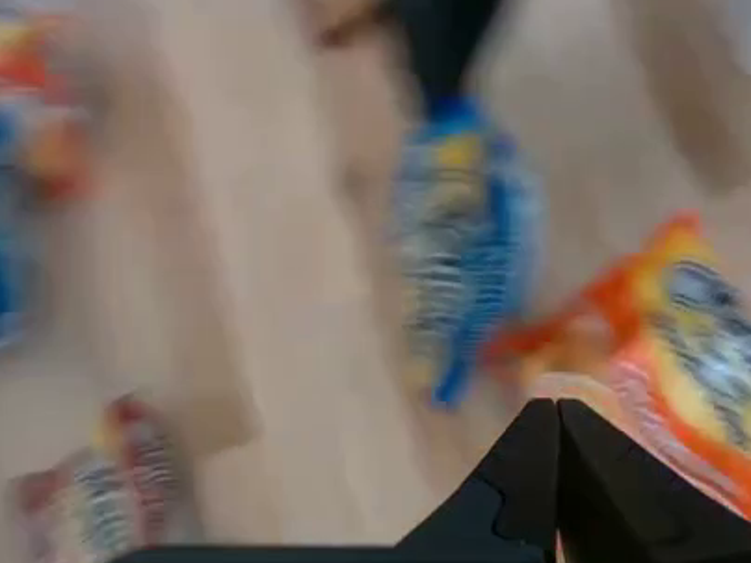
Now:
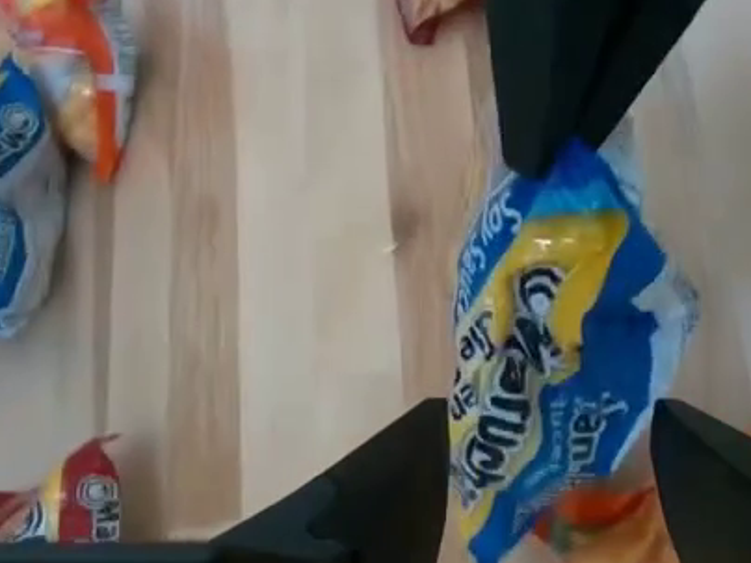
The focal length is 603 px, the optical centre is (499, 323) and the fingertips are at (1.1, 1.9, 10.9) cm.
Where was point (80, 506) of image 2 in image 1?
[131, 442]
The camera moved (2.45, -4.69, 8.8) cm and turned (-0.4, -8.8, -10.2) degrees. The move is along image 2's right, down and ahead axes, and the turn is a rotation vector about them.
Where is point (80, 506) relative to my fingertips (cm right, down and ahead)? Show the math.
Match in image 1: (131, 442)
Lens distortion: small
Corrected for the turn = (131, 442) rotated by (0.4, 8.8, 10.2) degrees = (235, 375)
Shift in x = 235 - 80 = 155 px
Pixels from centre = 235 - 499 = -264 px
Depth = (focal length * move right - pixels from centre * move ahead) / shift = (603 * 2.45 - (-264) * 8.8) / 155 = (1477.35 - (-2323.2)) / 155 = 3800.55 / 155 = 24.5 cm
Right of the camera: about -17.3 cm
Down from the camera: about 7.5 cm
Offset = (right, down, depth) - fingertips = (-17.3, 7.5, 24.5) - (1.1, 1.9, 10.9) = (-18.4, 5.6, 13.6) cm
Would the fingertips close on that exact spot? no
